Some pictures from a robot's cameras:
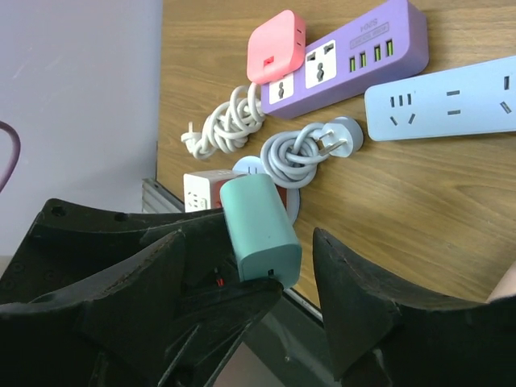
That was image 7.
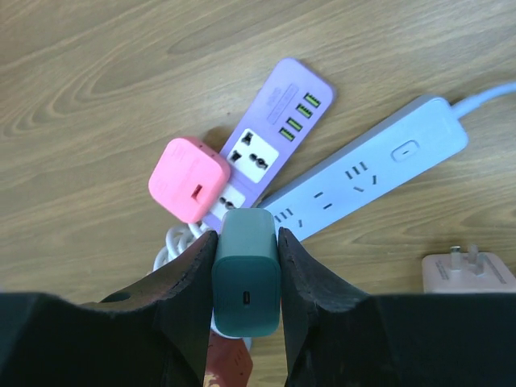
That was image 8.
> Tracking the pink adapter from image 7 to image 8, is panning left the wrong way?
no
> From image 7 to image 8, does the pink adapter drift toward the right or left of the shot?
left
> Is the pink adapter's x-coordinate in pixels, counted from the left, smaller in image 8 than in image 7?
yes
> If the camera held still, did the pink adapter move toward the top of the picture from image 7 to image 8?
no
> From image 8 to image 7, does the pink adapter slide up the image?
yes
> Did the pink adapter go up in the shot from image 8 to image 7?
yes
